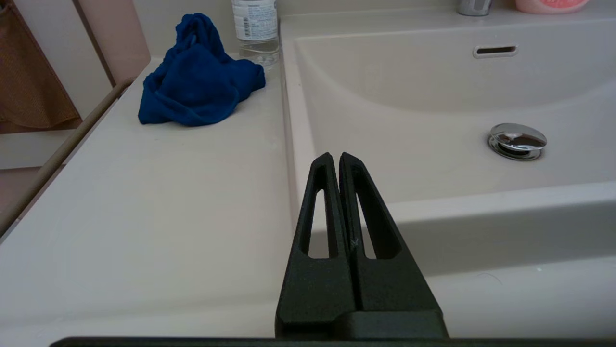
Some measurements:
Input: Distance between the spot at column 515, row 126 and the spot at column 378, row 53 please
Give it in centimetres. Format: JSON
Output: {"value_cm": 21.5}
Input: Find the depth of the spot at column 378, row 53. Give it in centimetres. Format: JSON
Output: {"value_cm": 43.9}
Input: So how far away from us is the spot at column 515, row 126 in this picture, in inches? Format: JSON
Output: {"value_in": 17.1}
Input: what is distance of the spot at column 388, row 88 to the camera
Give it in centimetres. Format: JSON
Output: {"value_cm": 46.0}
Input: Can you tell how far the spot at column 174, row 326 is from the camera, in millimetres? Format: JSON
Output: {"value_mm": 184}
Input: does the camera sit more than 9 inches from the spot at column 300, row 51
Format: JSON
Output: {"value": true}
